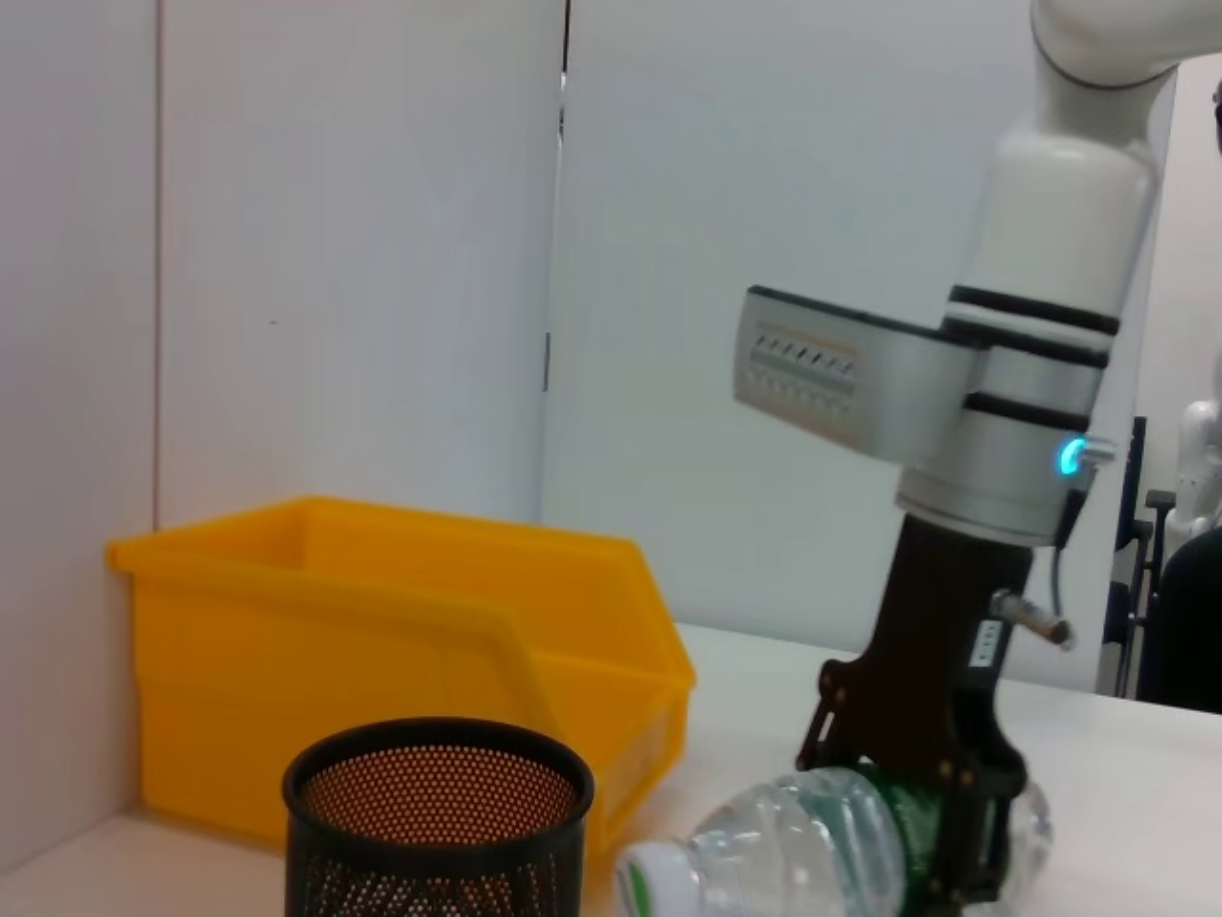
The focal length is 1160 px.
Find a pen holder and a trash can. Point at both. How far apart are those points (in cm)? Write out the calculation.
Pen holder: at (436, 824), depth: about 34.0 cm
Trash can: at (384, 652), depth: about 43.1 cm
Offset across the image: about 4.7 cm
Depth offset = 43.1 - 34.0 = 9.1 cm
Distance = sqrt(offset across the image^2 + depth offset^2) = sqrt(4.7^2 + 9.1^2) = 10.2 cm
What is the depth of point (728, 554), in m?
0.824
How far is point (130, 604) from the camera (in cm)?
48.4
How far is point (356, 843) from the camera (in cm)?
27.3
